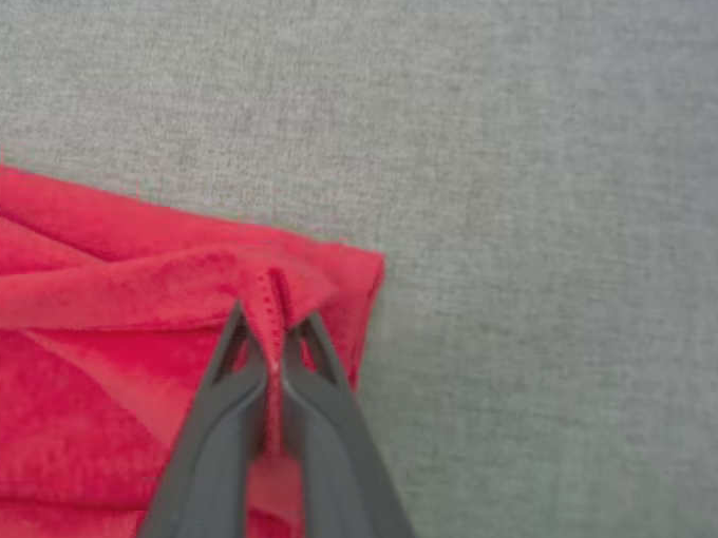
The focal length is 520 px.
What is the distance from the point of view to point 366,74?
157 mm

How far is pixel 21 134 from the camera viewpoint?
145 mm

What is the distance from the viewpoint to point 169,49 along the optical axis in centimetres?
15.5

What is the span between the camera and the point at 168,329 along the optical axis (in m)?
0.126

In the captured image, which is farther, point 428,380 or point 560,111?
point 560,111

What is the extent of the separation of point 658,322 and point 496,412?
4.9 cm

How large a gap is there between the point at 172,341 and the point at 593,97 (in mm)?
136

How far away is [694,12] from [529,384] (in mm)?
125

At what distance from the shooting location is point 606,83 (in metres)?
0.163

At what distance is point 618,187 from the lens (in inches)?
6.09

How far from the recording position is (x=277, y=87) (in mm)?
154

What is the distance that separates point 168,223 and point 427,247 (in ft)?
0.234

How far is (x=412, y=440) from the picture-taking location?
13.6 cm

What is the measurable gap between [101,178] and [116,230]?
0.021 metres

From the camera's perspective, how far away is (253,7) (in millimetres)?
161

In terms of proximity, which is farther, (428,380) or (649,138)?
(649,138)

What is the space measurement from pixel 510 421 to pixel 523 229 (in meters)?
0.051

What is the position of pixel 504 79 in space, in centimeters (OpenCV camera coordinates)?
(4.1, -5.5, 16.0)

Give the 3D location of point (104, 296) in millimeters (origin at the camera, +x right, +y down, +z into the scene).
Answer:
(-64, 7, 121)

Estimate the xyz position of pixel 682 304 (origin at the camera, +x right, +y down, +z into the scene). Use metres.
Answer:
(0.083, 0.009, 0.149)

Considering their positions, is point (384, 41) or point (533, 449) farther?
point (384, 41)
